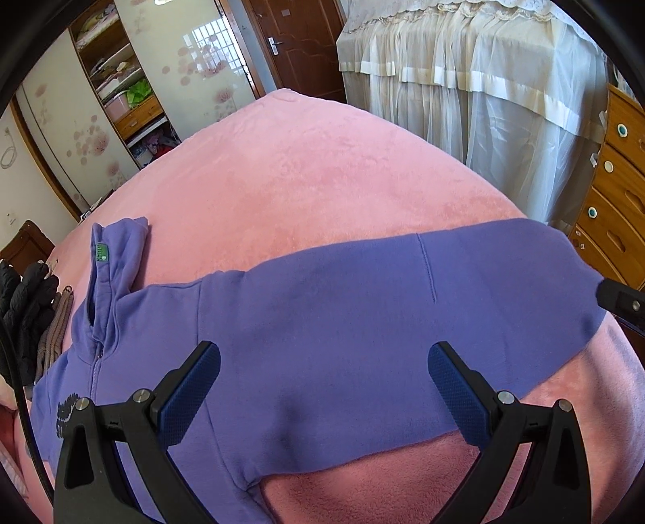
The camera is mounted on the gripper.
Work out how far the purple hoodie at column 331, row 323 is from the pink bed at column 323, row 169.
~21.2cm

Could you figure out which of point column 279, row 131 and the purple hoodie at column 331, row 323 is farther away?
Point column 279, row 131 lies farther out.

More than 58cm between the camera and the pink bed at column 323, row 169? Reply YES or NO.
NO.

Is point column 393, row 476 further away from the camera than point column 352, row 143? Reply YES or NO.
NO.

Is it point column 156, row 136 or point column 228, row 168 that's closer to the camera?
That's point column 228, row 168.

